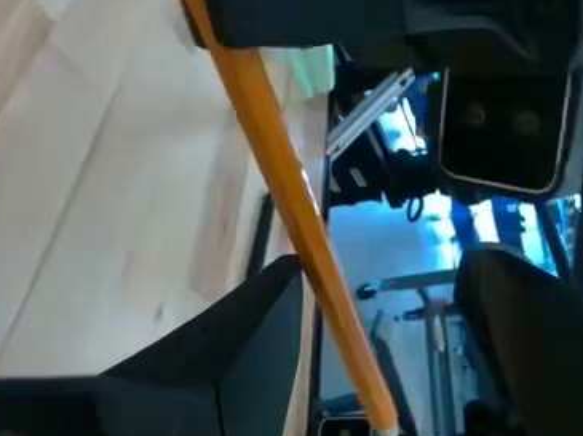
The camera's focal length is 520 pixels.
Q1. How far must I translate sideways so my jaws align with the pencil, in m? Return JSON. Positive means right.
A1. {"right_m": -0.022}

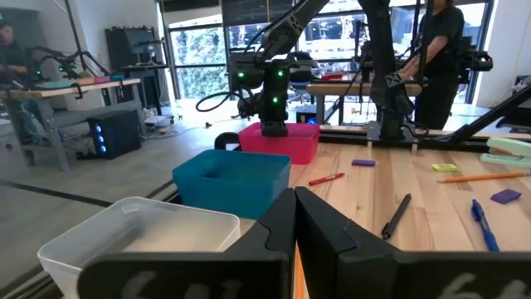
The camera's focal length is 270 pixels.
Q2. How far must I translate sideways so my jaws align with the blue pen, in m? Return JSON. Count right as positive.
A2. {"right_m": 0.300}

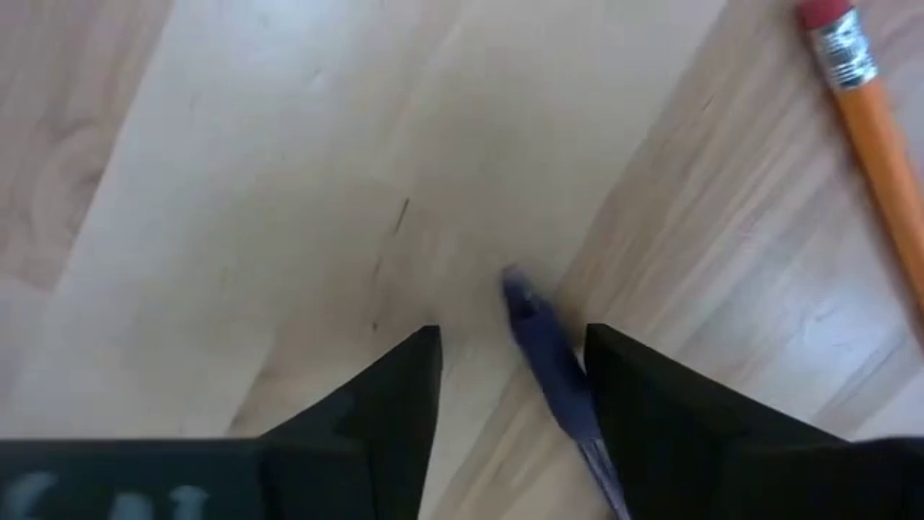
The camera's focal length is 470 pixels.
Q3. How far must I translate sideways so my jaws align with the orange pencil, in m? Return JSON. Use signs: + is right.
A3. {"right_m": 0.064}

